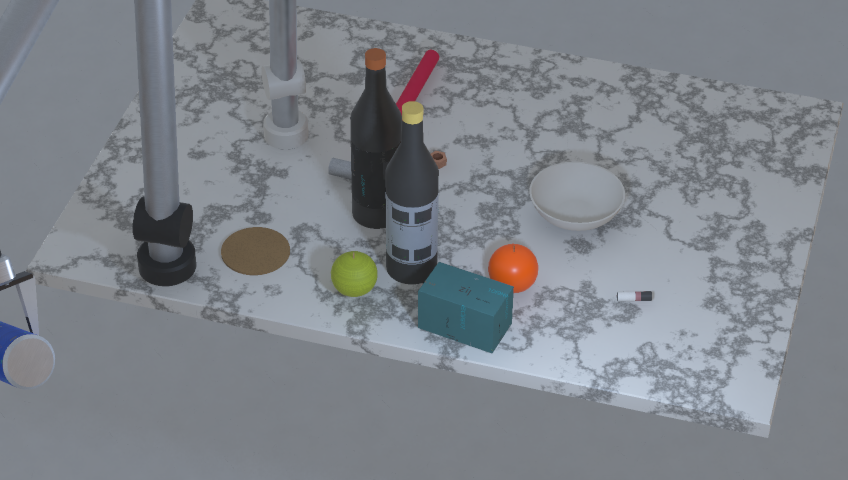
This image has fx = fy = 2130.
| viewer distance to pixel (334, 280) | 3.1m. |
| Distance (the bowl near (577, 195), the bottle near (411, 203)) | 0.4m. |
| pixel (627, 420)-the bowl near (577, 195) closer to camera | The bowl near (577, 195). |
